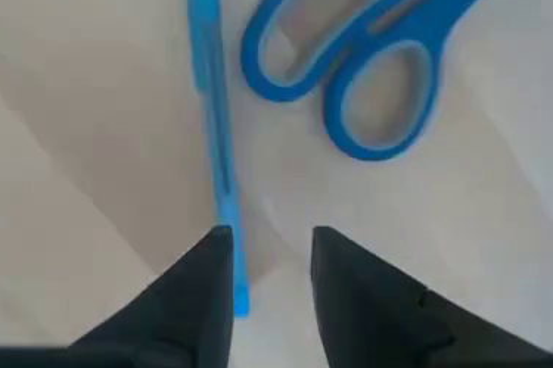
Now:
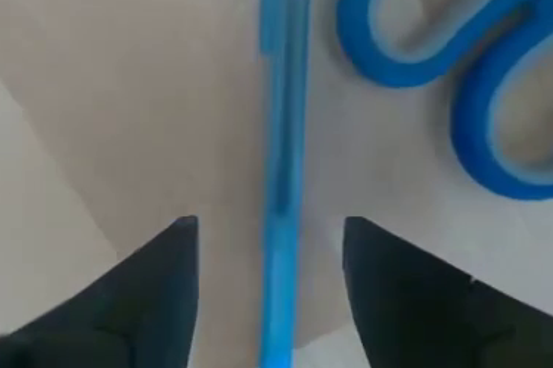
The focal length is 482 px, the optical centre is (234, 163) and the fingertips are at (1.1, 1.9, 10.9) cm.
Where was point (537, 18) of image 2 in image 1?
[361, 49]
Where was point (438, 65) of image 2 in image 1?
[306, 85]
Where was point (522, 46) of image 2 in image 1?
[354, 66]
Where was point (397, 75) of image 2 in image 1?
[282, 95]
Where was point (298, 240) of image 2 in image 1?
[239, 209]
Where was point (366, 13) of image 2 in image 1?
[257, 59]
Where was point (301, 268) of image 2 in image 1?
[244, 229]
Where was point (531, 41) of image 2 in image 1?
[359, 63]
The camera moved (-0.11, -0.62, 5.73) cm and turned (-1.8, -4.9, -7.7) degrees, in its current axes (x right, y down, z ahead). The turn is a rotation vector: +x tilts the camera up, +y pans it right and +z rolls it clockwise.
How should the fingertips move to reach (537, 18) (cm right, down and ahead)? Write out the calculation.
Same point in image 1: (361, 49)
Lens distortion: small
Without the rotation = (361, 49) rotated by (1.8, 4.9, 7.7) degrees = (423, 51)
Disparity in x = 423 - 537 = -114 px
Pixels from centre = 423 - 234 = 189 px
Depth = (focal length * move right - pixels from centre * move ahead) / disparity = (482 * (-0.11) - 189 * 5.73) / (-114) = (-53.02 - 1082.97) / (-114) = -1135.99 / (-114) = 10.0 cm
Right of the camera = (x - centre x) * depth / focal length = (537 - 234) * 10.0 / 482 = 6.3 cm
Down from the camera = (y - centre y) * depth / focal length = (18 - 163) * 10.0 / 482 = -3.0 cm
Offset = (right, down, depth) - fingertips = (6.3, -3.0, 10.0) - (1.1, 1.9, 10.9) = (5.2, -4.9, -0.9) cm
Between the fingers? no
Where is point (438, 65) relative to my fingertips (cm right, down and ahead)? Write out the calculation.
Same point in image 1: (306, 85)
Lens distortion: small
Without the rotation = (306, 85) rotated by (1.8, 4.9, 7.7) degrees = (360, 81)
Disparity in x = 360 - 438 = -78 px
Pixels from centre = 360 - 234 = 126 px
Depth = (focal length * move right - pixels from centre * move ahead) / disparity = (482 * (-0.11) - 126 * 5.73) / (-78) = (-53.02 - 721.98) / (-78) = -775 / (-78) = 9.9 cm
Right of the camera = (x - centre x) * depth / focal length = (438 - 234) * 9.9 / 482 = 4.2 cm
Down from the camera = (y - centre y) * depth / focal length = (65 - 163) * 9.9 / 482 = -2.0 cm
Offset = (right, down, depth) - fingertips = (4.2, -2.0, 9.9) - (1.1, 1.9, 10.9) = (3.1, -3.9, -1.0) cm
Between the fingers? no
